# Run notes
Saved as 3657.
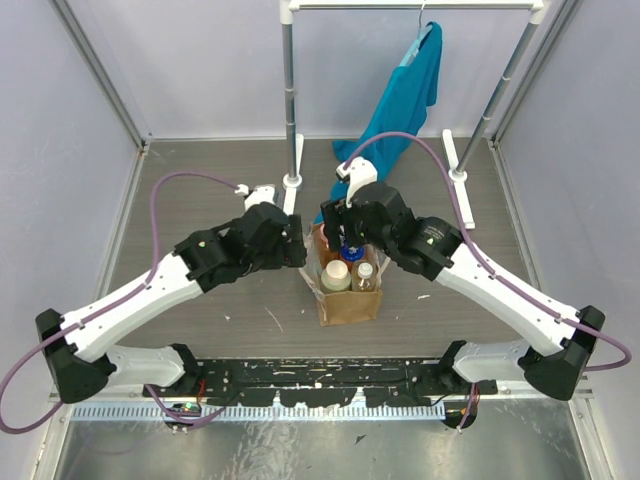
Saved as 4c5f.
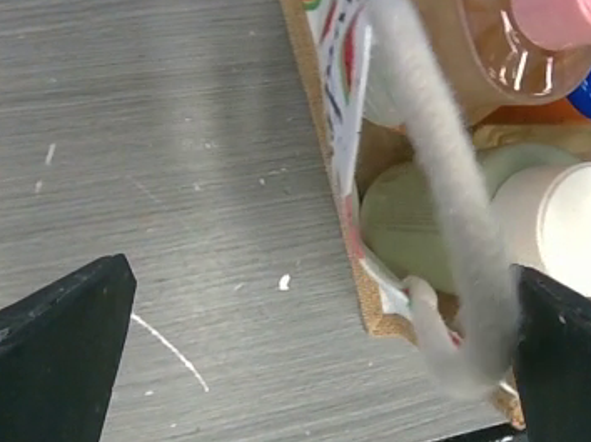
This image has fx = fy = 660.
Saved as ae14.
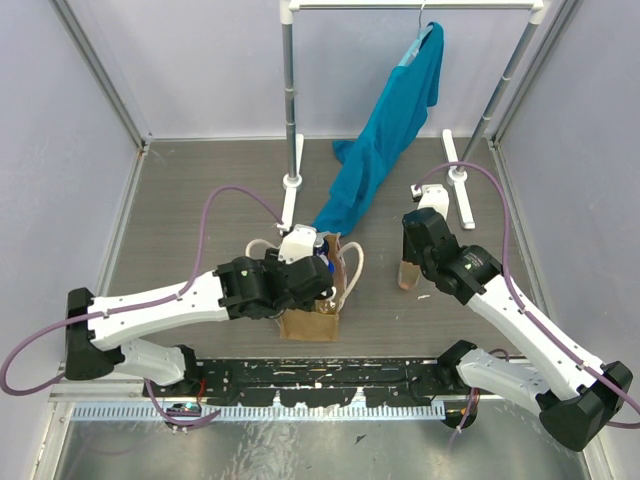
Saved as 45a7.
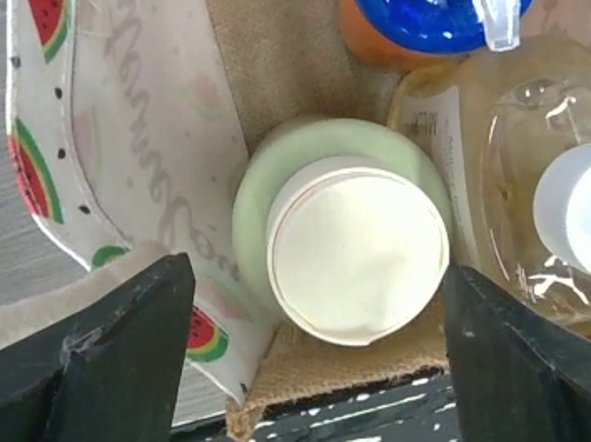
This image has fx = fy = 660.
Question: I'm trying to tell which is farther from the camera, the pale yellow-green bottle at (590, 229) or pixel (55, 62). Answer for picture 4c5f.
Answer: Pixel (55, 62)

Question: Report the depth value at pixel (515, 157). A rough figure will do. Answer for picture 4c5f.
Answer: 10 inches

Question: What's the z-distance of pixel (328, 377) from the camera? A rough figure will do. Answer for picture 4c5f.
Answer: 15 inches

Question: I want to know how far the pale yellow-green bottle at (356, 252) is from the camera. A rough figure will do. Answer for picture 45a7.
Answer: 7 inches

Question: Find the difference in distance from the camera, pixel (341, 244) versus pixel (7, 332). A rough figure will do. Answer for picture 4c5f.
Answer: 11 inches

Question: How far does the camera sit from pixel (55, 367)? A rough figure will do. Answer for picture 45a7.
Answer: 3 inches

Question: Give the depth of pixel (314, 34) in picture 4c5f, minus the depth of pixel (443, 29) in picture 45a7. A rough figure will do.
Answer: 6 inches

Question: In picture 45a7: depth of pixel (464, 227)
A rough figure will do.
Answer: 8 inches

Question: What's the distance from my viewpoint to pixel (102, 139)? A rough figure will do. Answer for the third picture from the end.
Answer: 13 inches

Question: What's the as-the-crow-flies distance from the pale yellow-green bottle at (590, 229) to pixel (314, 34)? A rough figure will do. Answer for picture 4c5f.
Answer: 7 inches

